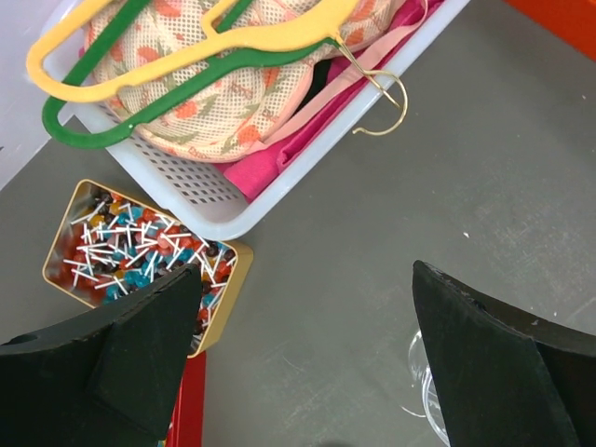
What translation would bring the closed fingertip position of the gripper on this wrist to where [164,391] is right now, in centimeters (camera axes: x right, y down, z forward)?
(-4.4, 3.3, -3.8)

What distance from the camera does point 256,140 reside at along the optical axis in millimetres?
314

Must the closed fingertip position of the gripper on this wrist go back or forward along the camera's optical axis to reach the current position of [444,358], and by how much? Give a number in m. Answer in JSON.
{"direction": "back", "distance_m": 0.036}

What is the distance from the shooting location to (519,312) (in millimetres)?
91

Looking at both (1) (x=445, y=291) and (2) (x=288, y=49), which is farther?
(2) (x=288, y=49)

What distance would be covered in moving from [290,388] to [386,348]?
10.9 centimetres

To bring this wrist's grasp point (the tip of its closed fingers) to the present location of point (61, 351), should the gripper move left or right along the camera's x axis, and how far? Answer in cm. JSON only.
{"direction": "left", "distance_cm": 4.5}

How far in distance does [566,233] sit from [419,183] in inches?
5.60

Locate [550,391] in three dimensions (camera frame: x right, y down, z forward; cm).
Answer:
(4.4, 3.0, 6.4)

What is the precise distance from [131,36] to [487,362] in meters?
0.327

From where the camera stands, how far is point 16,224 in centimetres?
44.1

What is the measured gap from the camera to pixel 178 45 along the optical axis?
0.280 m

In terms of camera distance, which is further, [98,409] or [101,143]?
[101,143]

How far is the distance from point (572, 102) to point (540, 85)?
3.3 centimetres

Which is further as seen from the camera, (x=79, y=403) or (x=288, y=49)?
(x=288, y=49)

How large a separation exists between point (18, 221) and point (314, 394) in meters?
0.408

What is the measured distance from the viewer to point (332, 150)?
37.9 centimetres

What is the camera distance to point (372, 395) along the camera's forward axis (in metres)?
0.361

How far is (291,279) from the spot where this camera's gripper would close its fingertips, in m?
0.235

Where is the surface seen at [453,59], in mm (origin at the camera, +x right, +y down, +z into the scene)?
(151, -166, 362)

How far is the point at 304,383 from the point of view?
1.226ft

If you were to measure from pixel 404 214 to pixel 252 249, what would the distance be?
161 millimetres

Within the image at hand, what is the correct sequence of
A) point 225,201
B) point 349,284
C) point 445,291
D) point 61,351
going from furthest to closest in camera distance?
point 349,284
point 225,201
point 445,291
point 61,351

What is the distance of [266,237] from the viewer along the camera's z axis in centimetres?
38.7

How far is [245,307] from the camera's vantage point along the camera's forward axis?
0.388 meters

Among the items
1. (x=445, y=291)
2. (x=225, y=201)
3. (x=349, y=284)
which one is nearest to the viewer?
(x=445, y=291)

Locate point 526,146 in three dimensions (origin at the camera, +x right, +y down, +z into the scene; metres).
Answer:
(0.216, -0.075, 0.347)
